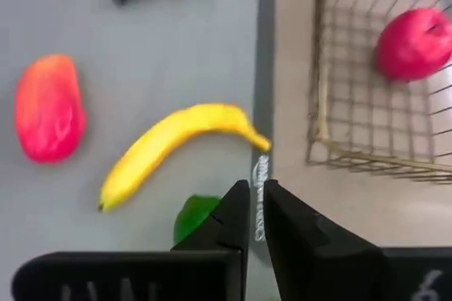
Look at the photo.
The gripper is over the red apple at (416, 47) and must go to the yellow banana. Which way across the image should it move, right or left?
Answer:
Left
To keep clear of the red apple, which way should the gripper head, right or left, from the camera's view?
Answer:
Left
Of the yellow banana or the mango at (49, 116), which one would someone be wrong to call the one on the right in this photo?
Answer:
The mango
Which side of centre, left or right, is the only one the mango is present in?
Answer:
Left
